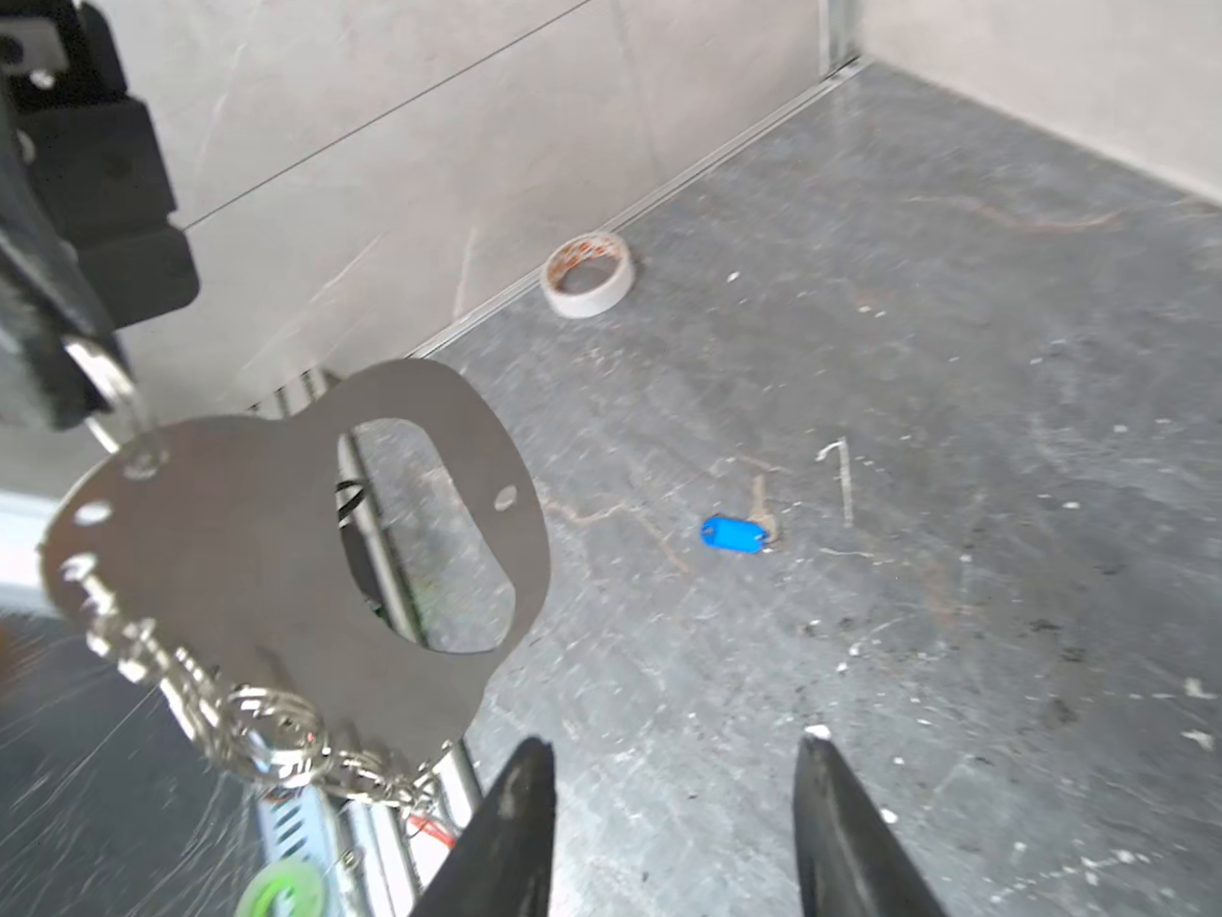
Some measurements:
Not the length, the width: how wide is the tape roll located at [597, 245] (mm)? A rough figure will do. Don't use digits.

ninety-two millimetres

Report the depth value at the tape roll located at [597, 245]. Measure in mm. A rough figure will do. Don't use digits.

six hundred seventy-one millimetres

